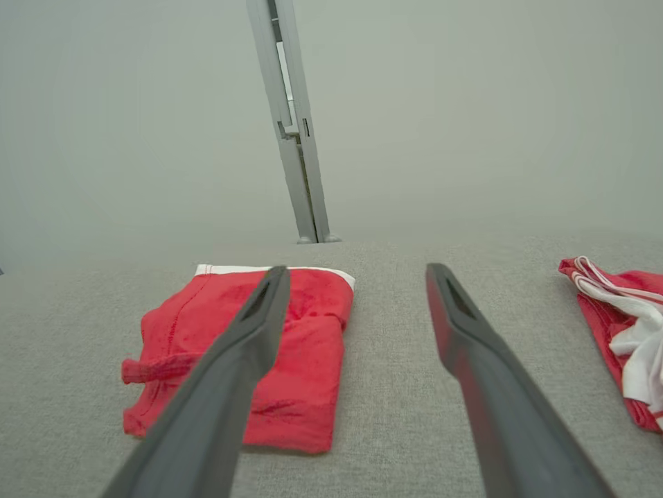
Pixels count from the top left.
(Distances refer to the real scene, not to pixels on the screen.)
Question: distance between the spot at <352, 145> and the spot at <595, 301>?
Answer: 20.6 inches

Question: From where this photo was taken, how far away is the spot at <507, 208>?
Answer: 27.8 inches

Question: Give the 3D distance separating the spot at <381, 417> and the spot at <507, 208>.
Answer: 24.2 inches

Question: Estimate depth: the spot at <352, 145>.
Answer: 27.6 inches

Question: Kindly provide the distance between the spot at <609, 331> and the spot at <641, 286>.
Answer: 2.7 inches

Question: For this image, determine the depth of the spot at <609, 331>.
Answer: 9.8 inches

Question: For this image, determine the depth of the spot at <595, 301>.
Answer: 11.2 inches

